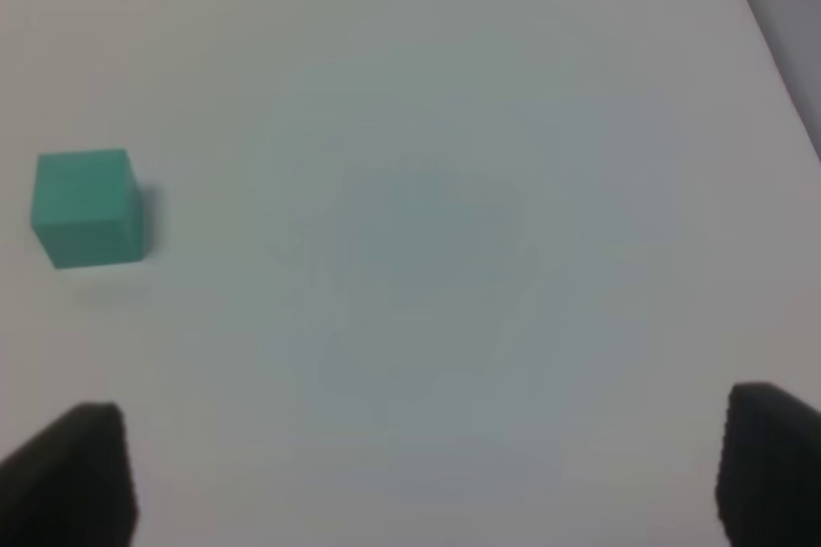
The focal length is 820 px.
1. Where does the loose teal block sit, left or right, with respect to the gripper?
left
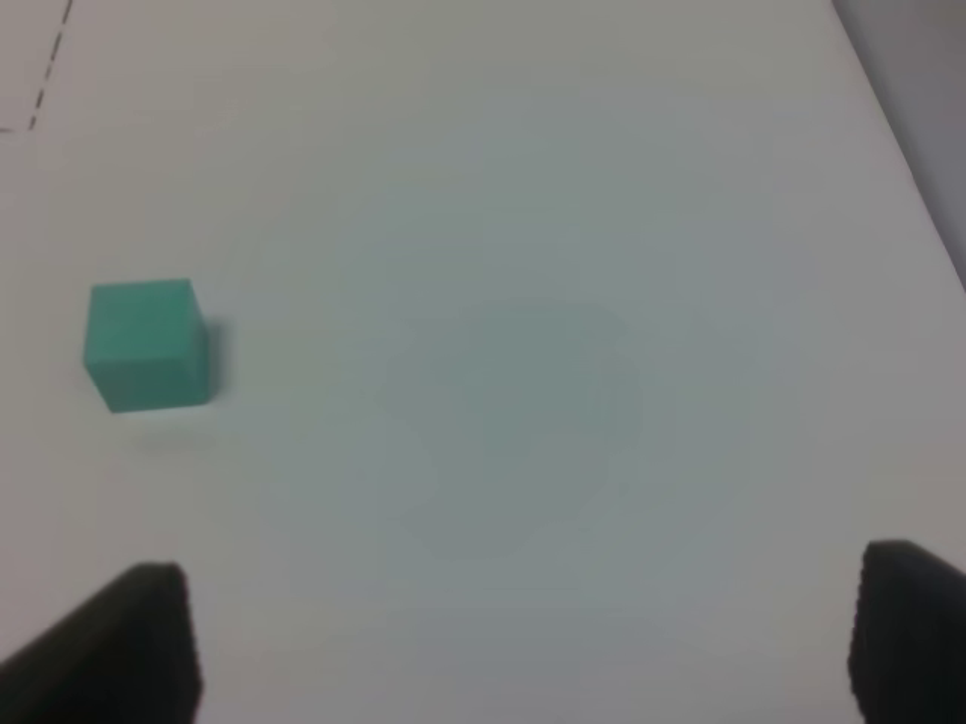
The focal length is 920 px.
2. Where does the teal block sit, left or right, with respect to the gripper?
left
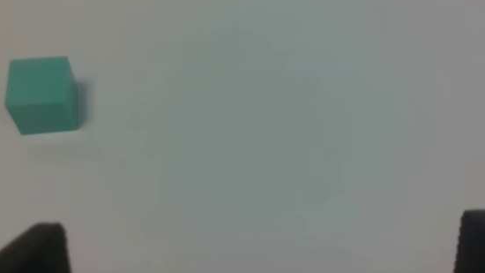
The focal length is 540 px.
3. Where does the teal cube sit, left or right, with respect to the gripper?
left
